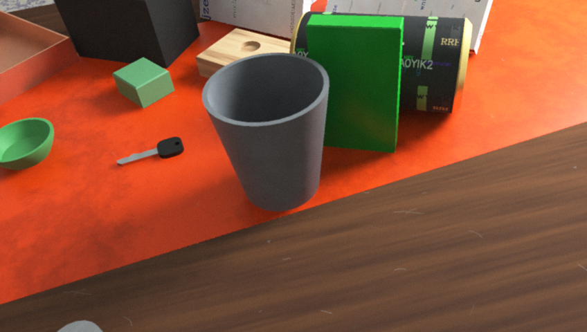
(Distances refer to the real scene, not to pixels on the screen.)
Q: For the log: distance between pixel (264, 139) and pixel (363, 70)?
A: Roughly 8.4 cm
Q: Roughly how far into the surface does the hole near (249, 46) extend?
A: Roughly 0.4 cm
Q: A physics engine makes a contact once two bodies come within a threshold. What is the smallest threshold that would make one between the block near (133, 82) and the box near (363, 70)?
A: Roughly 14.2 cm
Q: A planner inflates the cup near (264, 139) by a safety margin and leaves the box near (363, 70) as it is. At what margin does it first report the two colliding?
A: Roughly 0.7 cm
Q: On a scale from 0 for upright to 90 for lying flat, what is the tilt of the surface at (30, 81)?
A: Roughly 0 degrees
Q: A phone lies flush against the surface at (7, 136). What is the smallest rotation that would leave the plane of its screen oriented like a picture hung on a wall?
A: Roughly 27 degrees
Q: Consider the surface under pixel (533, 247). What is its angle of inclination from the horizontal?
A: Roughly 0 degrees
